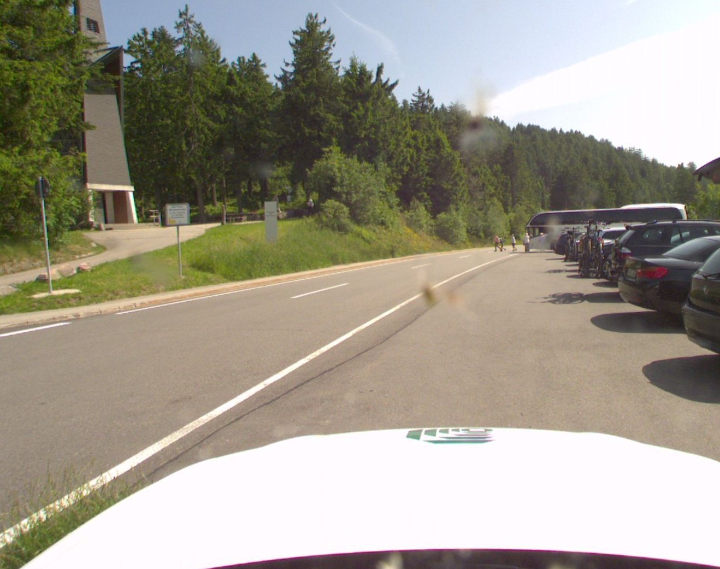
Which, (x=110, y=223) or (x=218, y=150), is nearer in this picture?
(x=110, y=223)

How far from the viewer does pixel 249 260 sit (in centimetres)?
2477

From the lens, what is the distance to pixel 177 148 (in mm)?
55850

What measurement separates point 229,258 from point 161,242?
8.00 metres

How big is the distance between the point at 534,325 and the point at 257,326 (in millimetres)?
4792

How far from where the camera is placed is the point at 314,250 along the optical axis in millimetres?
32224

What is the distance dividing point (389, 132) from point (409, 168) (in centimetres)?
1797

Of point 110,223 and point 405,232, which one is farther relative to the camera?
point 405,232

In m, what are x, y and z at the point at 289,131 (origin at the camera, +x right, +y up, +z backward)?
(-7.37, 16.73, -59.03)

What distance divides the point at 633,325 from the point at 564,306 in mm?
1990

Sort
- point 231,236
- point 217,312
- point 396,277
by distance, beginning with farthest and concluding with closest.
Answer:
1. point 231,236
2. point 396,277
3. point 217,312

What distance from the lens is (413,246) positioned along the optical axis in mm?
50053

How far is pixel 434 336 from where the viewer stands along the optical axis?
302 inches

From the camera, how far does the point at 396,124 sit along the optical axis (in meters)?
54.8

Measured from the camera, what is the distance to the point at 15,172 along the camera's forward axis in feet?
66.5

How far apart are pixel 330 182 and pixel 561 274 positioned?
1169 inches

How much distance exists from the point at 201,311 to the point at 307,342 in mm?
5296

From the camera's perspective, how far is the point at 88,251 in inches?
1065

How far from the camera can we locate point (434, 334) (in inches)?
309

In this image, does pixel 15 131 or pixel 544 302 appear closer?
pixel 544 302

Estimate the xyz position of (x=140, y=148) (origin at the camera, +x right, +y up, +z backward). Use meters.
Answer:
(-21.78, 13.86, -56.95)

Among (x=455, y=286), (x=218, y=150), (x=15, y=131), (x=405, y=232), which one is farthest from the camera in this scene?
(x=218, y=150)

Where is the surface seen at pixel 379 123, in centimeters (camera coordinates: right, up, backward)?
(222, 1615, -5302)
